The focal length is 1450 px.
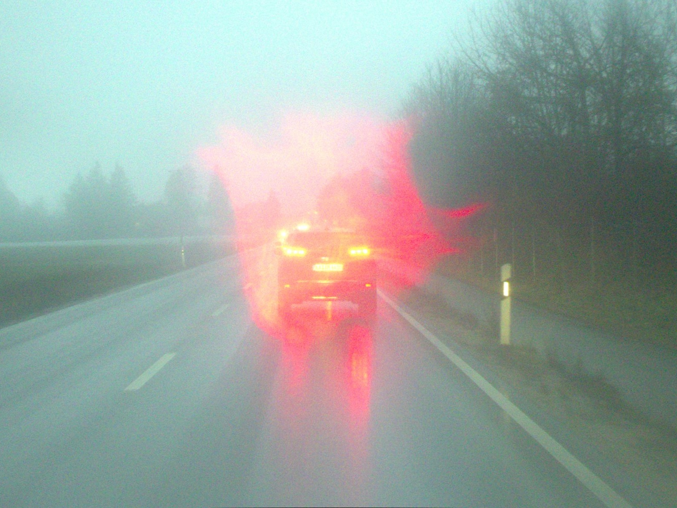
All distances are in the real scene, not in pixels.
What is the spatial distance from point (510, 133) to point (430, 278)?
27476 mm

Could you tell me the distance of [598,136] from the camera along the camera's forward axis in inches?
1870

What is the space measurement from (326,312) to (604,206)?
1977cm

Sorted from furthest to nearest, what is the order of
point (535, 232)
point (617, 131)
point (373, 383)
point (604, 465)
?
point (617, 131) > point (373, 383) > point (535, 232) > point (604, 465)

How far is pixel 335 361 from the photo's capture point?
968 inches

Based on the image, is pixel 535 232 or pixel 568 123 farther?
pixel 568 123

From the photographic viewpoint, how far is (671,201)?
38.2 m

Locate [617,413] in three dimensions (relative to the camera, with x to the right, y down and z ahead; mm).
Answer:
(2428, 1375, 12627)

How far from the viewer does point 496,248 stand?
19.2 meters

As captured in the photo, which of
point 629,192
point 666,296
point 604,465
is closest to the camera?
point 604,465

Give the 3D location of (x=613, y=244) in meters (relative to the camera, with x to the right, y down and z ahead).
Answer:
(8.08, -0.27, 42.69)

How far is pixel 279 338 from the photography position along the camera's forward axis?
2437 cm

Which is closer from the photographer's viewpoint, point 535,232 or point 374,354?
point 535,232

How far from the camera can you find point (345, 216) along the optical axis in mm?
24385

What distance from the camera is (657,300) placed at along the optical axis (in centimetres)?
3065

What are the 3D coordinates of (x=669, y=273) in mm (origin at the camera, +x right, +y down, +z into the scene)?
(8417, 483, 36993)

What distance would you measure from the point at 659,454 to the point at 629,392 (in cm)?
414

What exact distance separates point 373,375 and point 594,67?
3028 cm

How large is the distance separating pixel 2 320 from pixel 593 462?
63.1 feet

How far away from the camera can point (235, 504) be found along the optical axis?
26.3 ft

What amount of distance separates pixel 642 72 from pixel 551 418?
99.7 ft

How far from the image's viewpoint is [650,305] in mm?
30637

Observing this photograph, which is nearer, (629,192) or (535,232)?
(535,232)
